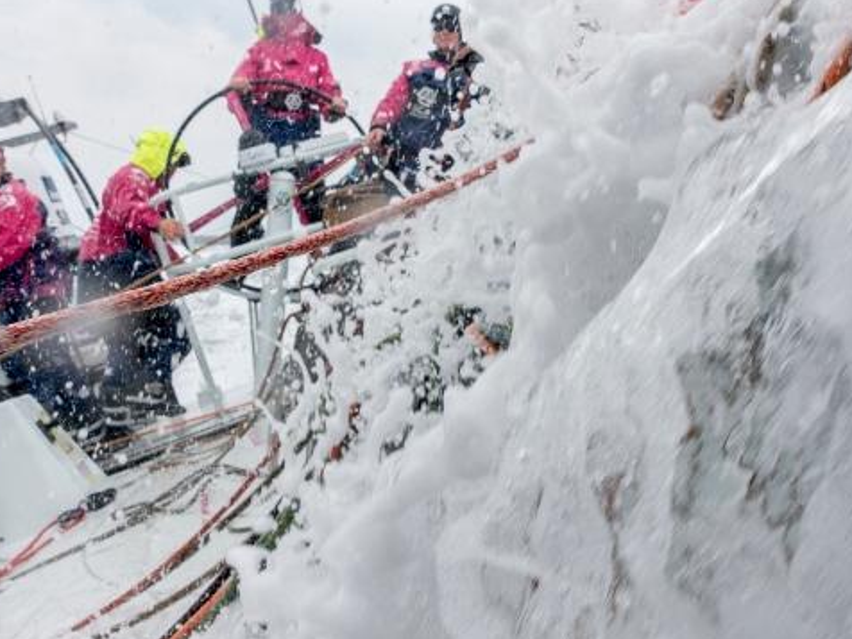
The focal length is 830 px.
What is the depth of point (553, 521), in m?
1.378
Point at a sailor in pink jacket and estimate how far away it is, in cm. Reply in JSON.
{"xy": [17, 281], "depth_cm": 444.9}
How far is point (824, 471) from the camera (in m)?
1.204
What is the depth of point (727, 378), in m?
1.283
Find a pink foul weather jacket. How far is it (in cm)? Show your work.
Location: (283, 65)
Endpoints: (244, 129), (310, 24)
Apparent size = sqrt((310 - 244)**2 + (129 - 24)**2) = 124 px
True size ~ 71.5 cm
Depth = focal length * true size / apparent size = 830 * 71.5 / 124 = 478.6 cm
